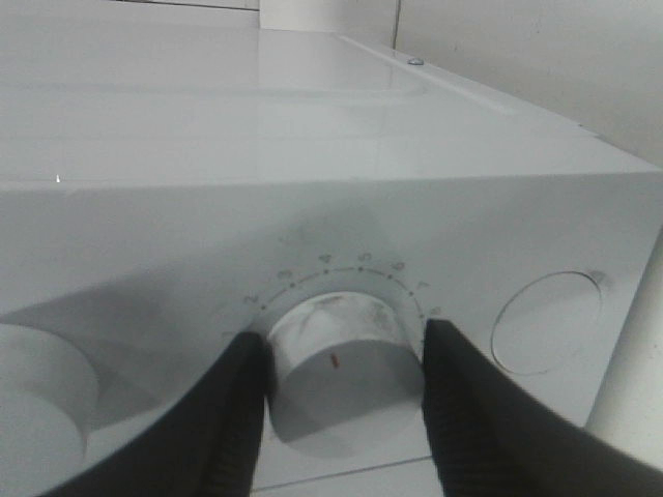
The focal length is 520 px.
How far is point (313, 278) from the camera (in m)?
0.12
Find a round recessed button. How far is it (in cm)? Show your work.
Pixel: (546, 321)
Edge pixels: (517, 375), (573, 272)
Size in pixels = sqrt((573 - 517)^2 + (375 - 272)^2) = 117 px
Real size ≈ 3.4 cm
Distance = focal length * real size / size in pixels = 520 * 3.4 / 117 = 15.1 cm
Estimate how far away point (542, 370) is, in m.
0.15
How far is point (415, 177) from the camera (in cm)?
11.6
